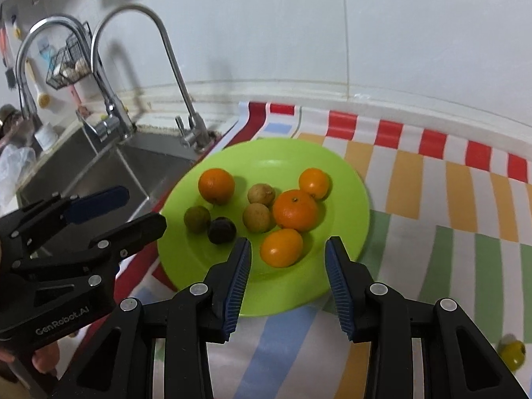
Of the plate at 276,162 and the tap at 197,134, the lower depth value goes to the plate.
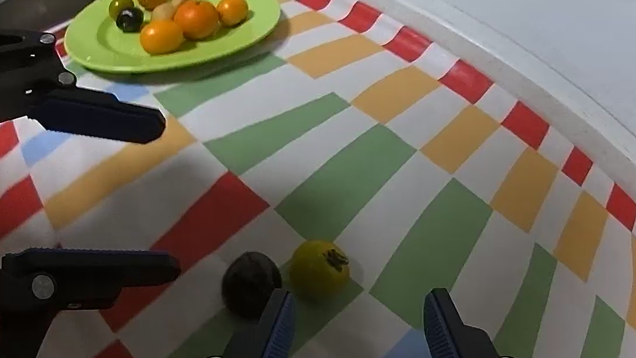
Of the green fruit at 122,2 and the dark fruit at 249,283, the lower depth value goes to the dark fruit.
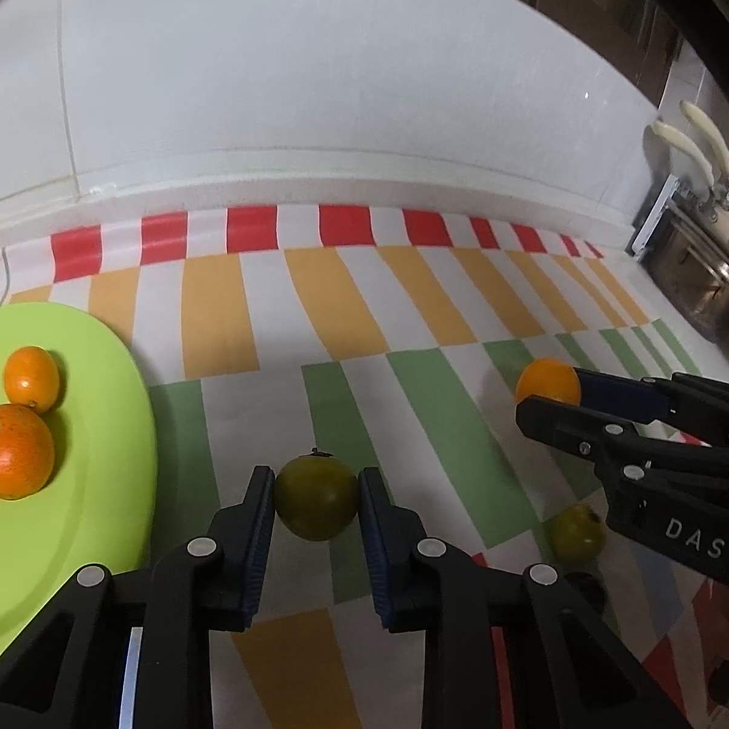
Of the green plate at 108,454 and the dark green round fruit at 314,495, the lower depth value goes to the dark green round fruit.
